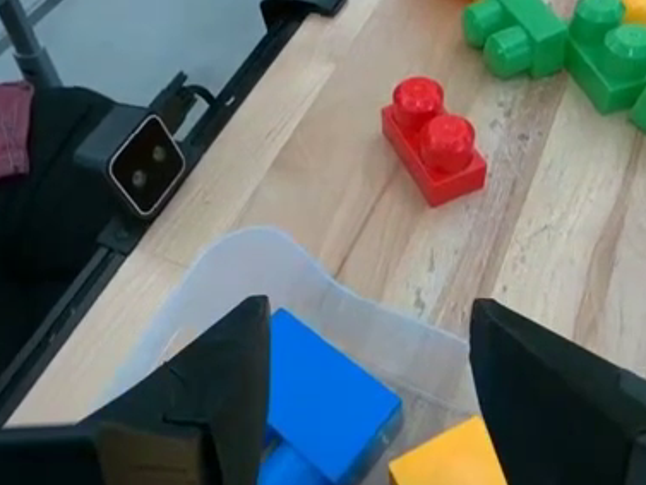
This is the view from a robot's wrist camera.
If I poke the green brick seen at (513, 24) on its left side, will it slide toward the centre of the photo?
no

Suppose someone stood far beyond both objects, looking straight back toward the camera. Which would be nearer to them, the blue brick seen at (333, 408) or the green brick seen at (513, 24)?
the green brick

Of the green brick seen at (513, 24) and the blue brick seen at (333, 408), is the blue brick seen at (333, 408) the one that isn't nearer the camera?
no

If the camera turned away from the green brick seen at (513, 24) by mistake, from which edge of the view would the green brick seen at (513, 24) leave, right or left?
right

